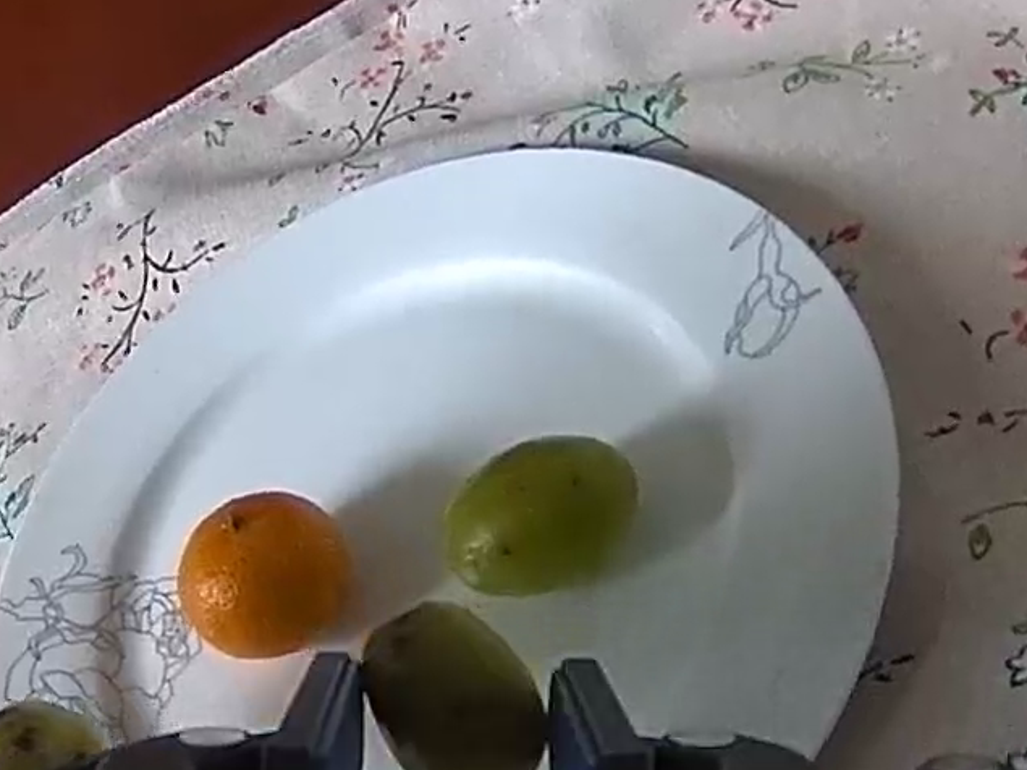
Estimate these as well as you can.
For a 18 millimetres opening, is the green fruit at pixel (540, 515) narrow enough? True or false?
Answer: false
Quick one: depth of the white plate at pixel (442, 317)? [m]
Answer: The camera is 0.284 metres from the white plate at pixel (442, 317).
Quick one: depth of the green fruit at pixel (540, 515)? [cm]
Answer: Around 21.2 centimetres.
